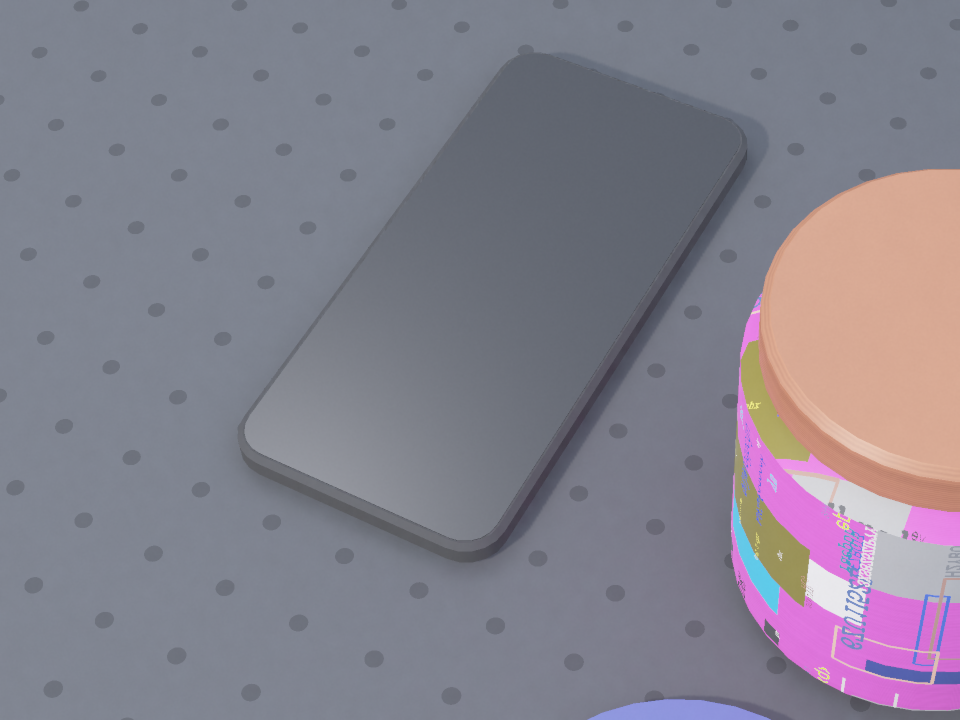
Can you estimate how far the phone at pixel (494, 306) is from the spot at pixel (797, 658)? Report lengths in mm. No need to be exact.
=> 126 mm
From this vantage point, how far off is the phone at pixel (494, 306)? Report lengths in mm. No need to be exact.
=> 596 mm
From where this photo was taken, how far away is the spot at pixel (98, 53)? Report lengths in mm. No need to be exact.
=> 670 mm
